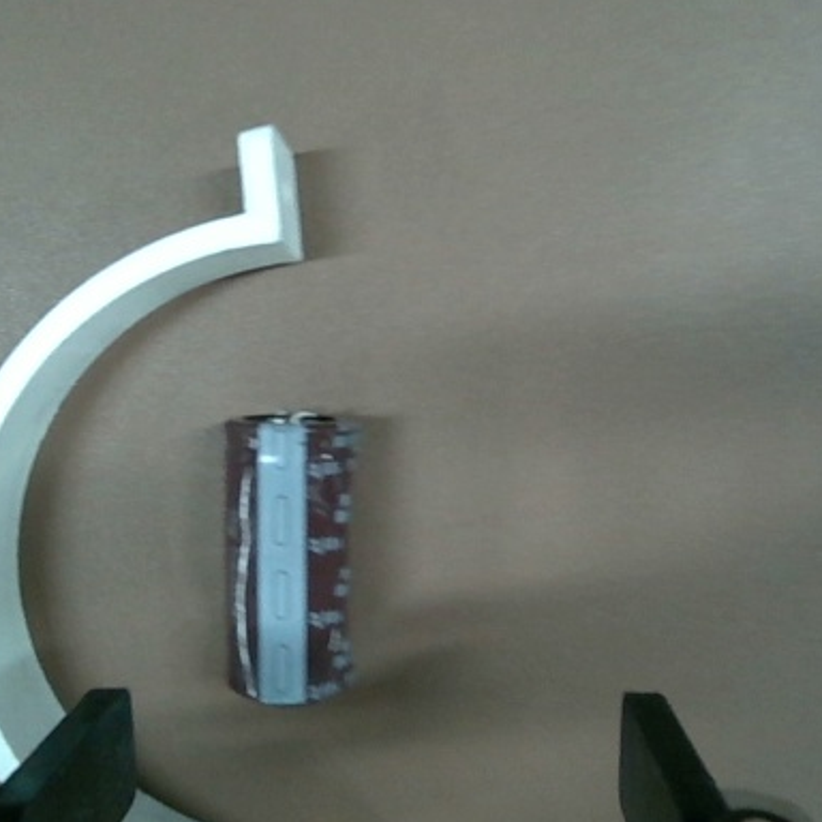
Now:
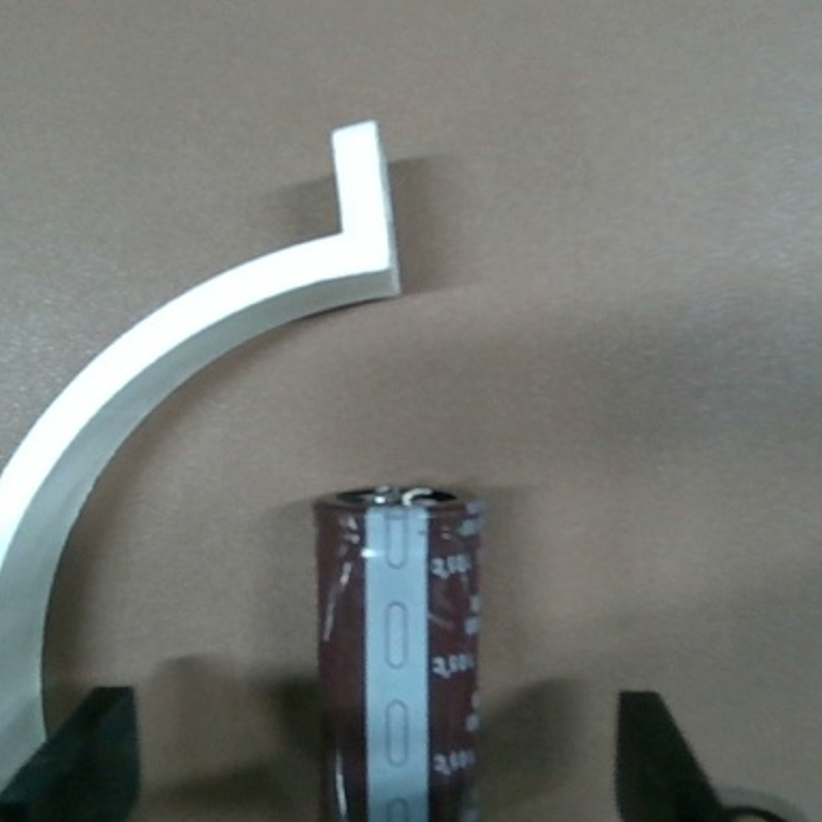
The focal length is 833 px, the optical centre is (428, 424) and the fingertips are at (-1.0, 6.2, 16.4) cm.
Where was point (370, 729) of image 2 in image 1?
[261, 591]
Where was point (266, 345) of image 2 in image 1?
[196, 299]
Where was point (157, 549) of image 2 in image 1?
[109, 459]
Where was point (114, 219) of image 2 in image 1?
[75, 195]
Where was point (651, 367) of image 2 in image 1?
[503, 323]
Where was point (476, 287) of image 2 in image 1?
[363, 256]
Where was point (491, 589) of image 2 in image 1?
[367, 492]
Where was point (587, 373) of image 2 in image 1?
[451, 327]
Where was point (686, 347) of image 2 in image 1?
[532, 308]
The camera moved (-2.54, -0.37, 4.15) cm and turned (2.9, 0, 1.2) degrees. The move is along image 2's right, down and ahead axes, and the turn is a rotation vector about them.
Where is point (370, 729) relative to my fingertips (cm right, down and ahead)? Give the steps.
Same point in image 1: (261, 591)
Lens distortion: small
Corrected for the turn = (261, 591) rotated by (-2.9, 0, -1.2) degrees = (263, 639)
Shift in x = 263 - 370 = -107 px
Pixels from centre = 263 - 428 = -165 px
Depth = (focal length * move right - pixels from centre * move ahead) / shift = (833 * (-2.54) - (-165) * 4.15) / (-107) = (-2115.82 - (-684.75)) / (-107) = -1431.07 / (-107) = 13.4 cm
Right of the camera = (x - centre x) * depth / focal length = (370 - 428) * 13.4 / 833 = -0.9 cm
Down from the camera = (y - centre y) * depth / focal length = (729 - 424) * 13.4 / 833 = 4.9 cm
From the fingertips = (right, down, depth) - fingertips = (-0.9, 4.9, 13.4) - (-1.0, 6.2, 16.4) = (0.1, -1.3, -3.0) cm
Would the fingertips close on that exact spot? maybe
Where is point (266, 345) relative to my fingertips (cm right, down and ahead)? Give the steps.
Same point in image 1: (196, 299)
Lens distortion: small
Corrected for the turn = (196, 299) rotated by (-2.9, 0, -1.2) degrees = (195, 347)
Shift in x = 195 - 266 = -71 px
Pixels from centre = 195 - 428 = -233 px
Depth = (focal length * move right - pixels from centre * move ahead) / shift = (833 * (-2.54) - (-233) * 4.15) / (-71) = (-2115.82 - (-966.95)) / (-71) = -1148.87 / (-71) = 16.2 cm
Right of the camera = (x - centre x) * depth / focal length = (266 - 428) * 16.2 / 833 = -3.2 cm
Down from the camera = (y - centre y) * depth / focal length = (345 - 424) * 16.2 / 833 = -1.5 cm
From the fingertips = (right, down, depth) - fingertips = (-3.2, -1.5, 16.2) - (-1.0, 6.2, 16.4) = (-2.2, -7.7, -0.2) cm
Would the fingertips close on that exact spot? no
